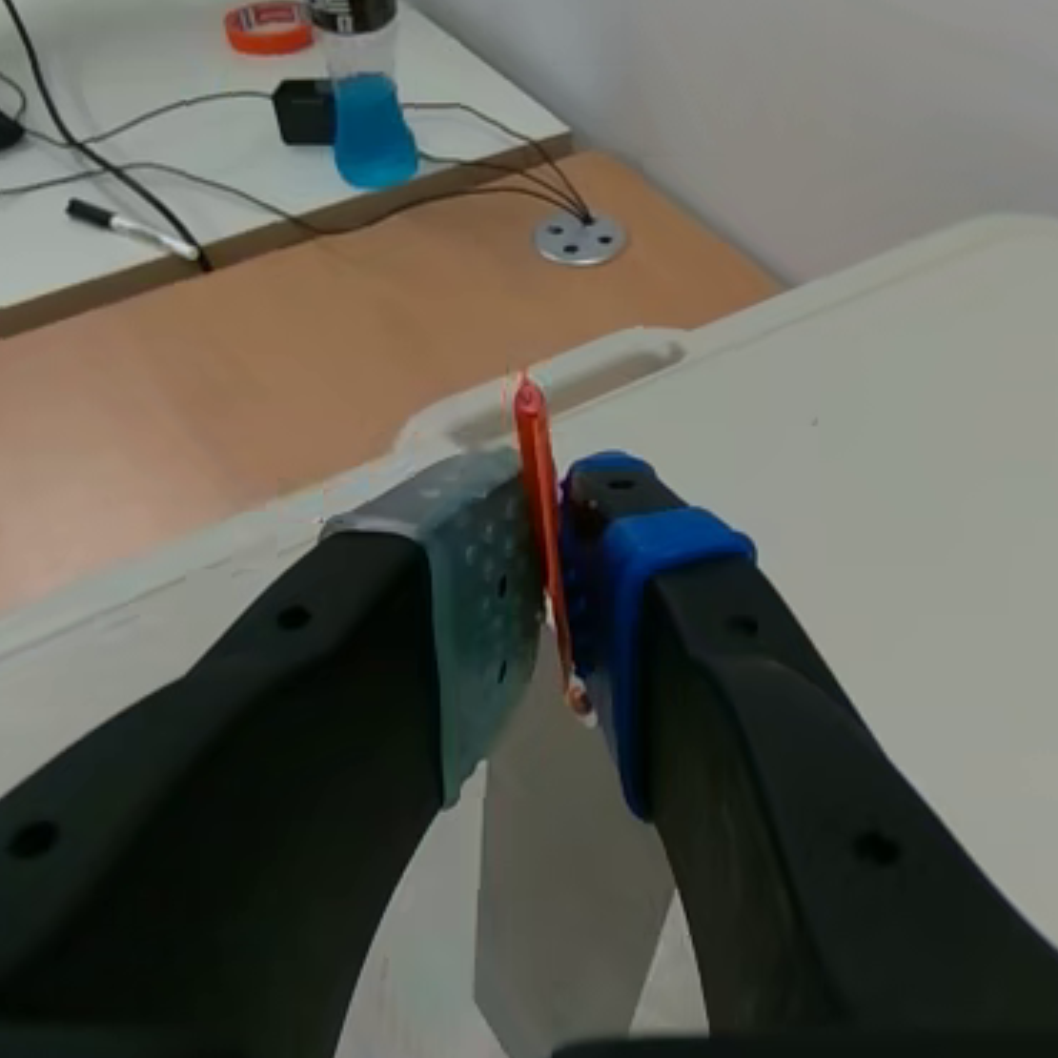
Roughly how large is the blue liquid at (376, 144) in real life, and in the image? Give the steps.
True size ≈ 9.0 cm
Opposite edges: (376, 75), (376, 187)
Size in pixels = 187 - 75 = 112 px
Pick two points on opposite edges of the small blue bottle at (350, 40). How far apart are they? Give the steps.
True size ≈ 5.6 cm
Opposite edges: (322, 46), (393, 32)
Size in pixels = √((393 - 322)² + (46 - 32)²) = 72 px
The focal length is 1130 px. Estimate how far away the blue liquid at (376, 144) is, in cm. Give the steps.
Distance = focal length · true size / size in pixels = 1130 · 9.0 / 112 = 90.8 cm
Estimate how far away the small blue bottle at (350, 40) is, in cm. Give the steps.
Distance = focal length · true size / size in pixels = 1130 · 5.6 / 72 = 87.9 cm
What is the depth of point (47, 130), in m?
1.00
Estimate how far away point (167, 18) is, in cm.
116.6
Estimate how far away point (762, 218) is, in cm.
86.7
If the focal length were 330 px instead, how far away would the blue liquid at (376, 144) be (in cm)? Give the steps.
Distance = focal length · true size / size in pixels = 330 · 9.0 / 112 = 26.5 cm
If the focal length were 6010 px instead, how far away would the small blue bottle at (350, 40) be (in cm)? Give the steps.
Distance = focal length · true size / size in pixels = 6010 · 5.6 / 72 = 467.4 cm
